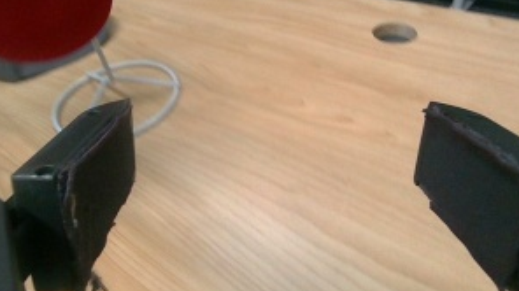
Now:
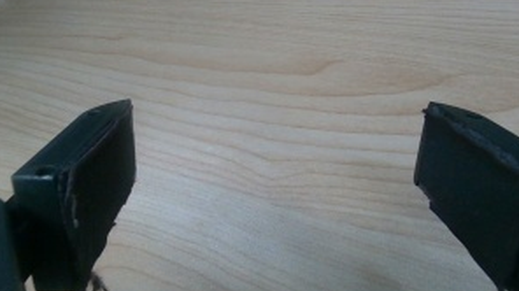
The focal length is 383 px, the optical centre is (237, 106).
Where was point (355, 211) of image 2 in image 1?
out of view
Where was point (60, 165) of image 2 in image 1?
on the gripper
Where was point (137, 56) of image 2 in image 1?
[309, 220]
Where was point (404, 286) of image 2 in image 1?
out of view
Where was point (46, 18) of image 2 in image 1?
[225, 140]
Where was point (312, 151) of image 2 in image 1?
out of view
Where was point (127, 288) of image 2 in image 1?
out of view
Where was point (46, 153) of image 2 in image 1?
on the gripper
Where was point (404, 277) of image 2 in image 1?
out of view
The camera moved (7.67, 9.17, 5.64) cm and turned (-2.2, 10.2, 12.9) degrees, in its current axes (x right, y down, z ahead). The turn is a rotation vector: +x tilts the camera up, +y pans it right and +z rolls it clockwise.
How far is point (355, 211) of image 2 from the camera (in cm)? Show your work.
Same point in image 1: out of view, so can't triangulate
Depth: about 13.2 cm
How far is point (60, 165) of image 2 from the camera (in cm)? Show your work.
Same point in image 1: it moves with the camera, so can't triangulate
Depth: about 6.5 cm
